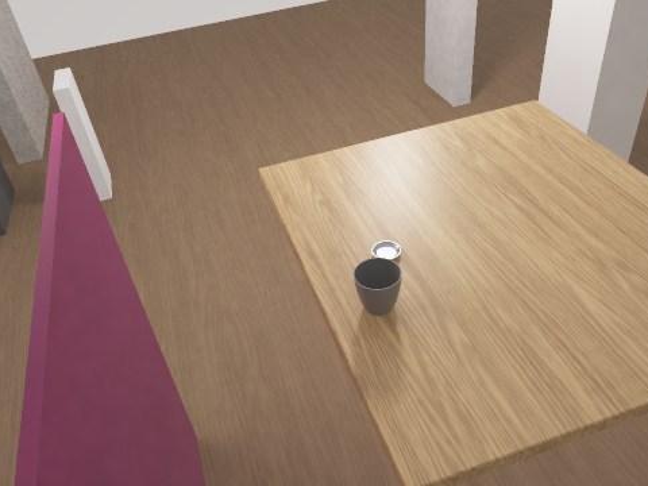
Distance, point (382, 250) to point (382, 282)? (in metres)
0.11 m
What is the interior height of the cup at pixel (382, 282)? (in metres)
0.07 m
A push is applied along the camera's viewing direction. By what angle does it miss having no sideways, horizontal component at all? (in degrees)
51°
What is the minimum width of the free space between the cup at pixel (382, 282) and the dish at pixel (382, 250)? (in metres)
0.08 m
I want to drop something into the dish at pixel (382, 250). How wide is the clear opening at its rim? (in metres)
0.05 m
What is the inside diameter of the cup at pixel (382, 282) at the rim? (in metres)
0.07 m
